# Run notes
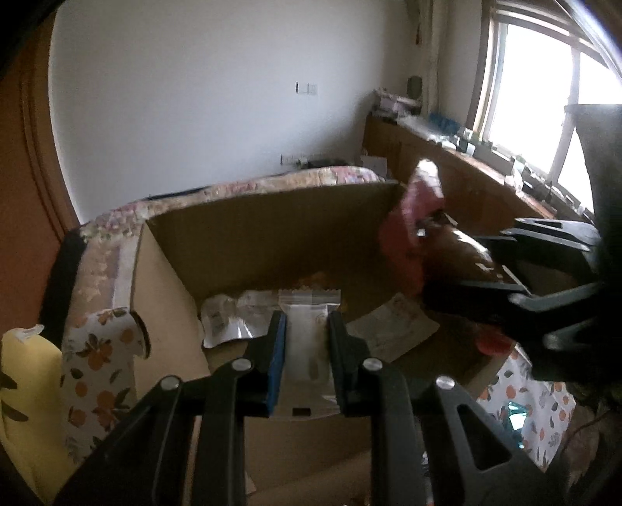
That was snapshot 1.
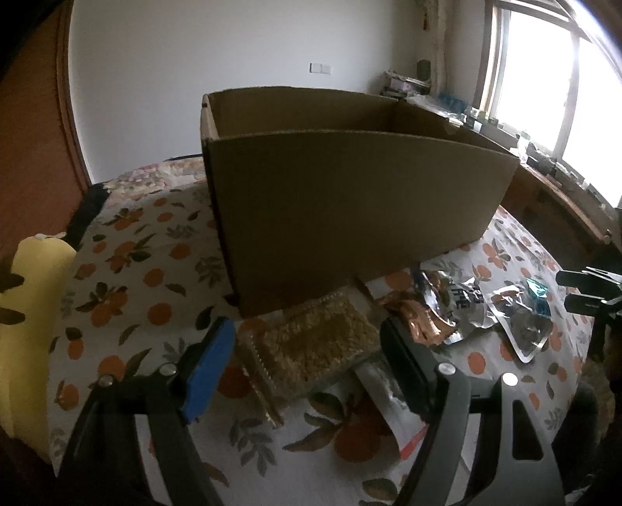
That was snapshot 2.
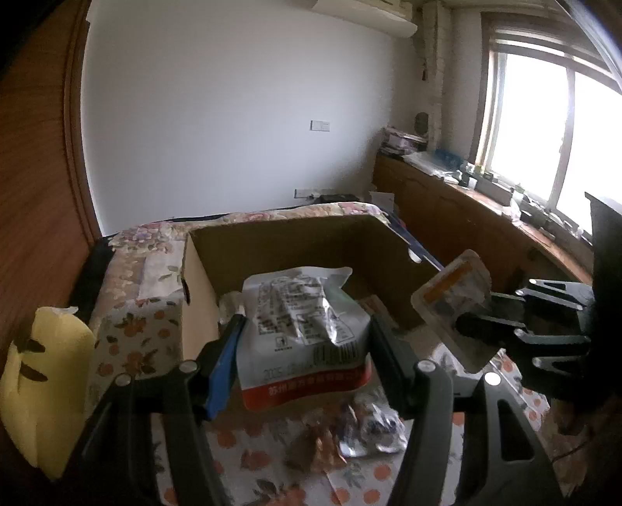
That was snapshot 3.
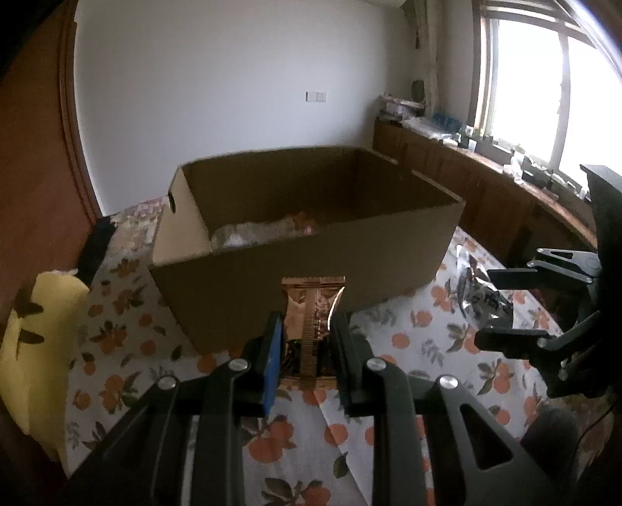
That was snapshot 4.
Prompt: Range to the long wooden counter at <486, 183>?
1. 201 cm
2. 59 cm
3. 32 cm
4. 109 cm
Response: 4.

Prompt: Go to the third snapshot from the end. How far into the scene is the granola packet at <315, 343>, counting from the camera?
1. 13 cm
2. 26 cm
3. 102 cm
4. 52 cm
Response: 1.

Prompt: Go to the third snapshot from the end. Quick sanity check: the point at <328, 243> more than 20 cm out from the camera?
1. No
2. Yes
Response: 1.

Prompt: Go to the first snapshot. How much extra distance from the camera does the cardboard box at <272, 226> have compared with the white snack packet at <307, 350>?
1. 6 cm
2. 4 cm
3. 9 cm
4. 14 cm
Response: 4.

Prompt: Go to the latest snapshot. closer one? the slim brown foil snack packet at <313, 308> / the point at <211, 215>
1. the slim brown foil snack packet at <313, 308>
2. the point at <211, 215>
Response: 1.

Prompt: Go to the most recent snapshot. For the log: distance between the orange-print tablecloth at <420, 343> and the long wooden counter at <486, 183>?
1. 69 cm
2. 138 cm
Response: 2.

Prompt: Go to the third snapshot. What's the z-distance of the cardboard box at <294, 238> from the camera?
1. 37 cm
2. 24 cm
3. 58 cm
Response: 1.

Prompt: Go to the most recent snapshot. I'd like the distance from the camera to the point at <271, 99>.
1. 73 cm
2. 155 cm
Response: 2.

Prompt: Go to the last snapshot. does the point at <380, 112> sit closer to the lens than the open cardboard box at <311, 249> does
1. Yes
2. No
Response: 2.

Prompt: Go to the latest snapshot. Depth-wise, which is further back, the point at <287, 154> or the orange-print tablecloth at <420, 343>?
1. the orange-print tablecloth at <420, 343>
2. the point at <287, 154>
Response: 2.

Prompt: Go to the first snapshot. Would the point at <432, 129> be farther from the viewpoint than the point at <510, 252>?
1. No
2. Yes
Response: 2.

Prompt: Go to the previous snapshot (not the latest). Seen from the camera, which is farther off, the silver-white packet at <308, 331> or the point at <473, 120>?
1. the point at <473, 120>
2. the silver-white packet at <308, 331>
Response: 1.

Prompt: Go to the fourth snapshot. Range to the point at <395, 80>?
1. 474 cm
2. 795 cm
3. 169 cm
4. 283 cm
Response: 3.

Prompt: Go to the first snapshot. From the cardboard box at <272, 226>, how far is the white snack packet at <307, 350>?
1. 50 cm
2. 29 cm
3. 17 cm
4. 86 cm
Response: 3.

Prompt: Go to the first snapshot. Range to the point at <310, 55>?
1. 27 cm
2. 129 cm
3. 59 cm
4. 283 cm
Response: 2.

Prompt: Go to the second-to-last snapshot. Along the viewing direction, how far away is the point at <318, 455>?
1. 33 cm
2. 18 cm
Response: 2.

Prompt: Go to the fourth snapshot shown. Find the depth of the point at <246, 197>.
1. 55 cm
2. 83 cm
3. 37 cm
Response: 3.

